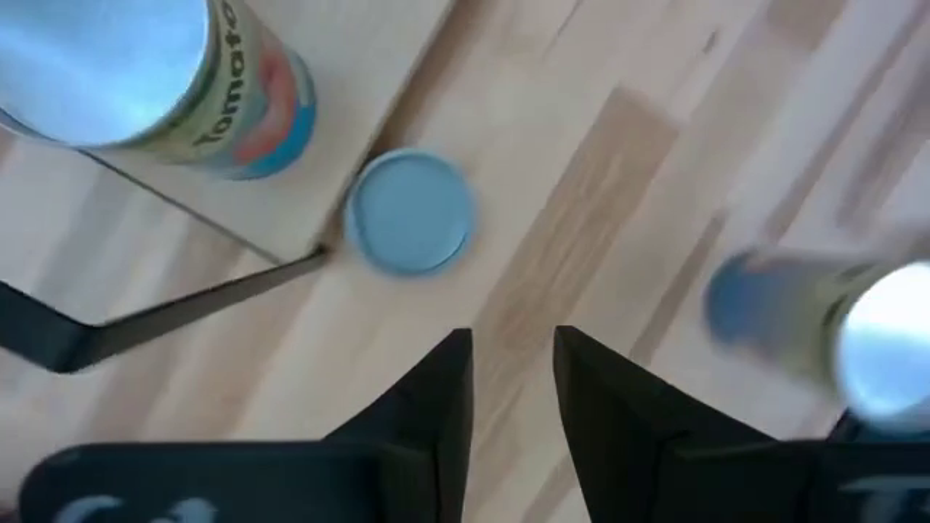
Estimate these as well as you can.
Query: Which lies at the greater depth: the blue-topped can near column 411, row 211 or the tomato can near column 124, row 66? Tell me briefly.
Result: The blue-topped can, by depth.
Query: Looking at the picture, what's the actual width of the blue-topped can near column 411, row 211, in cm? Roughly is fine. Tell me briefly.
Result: 7 cm, roughly.
